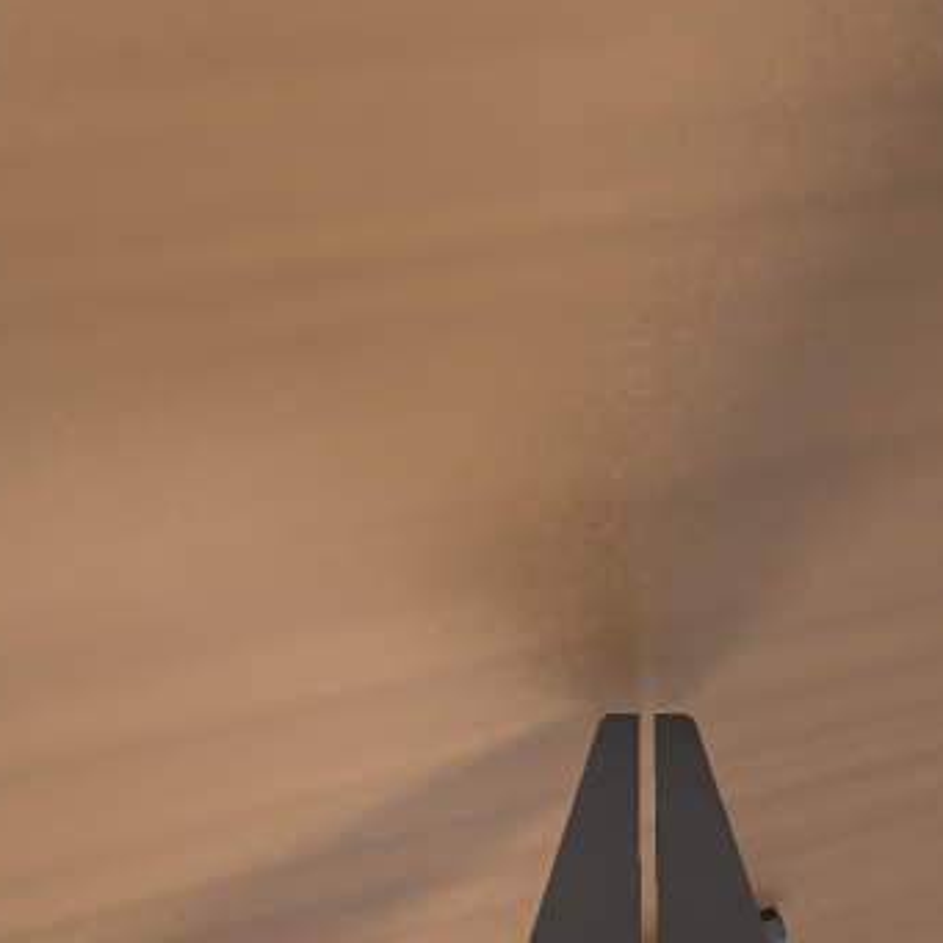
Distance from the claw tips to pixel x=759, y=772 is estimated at 2 centimetres.
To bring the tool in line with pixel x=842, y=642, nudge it right.
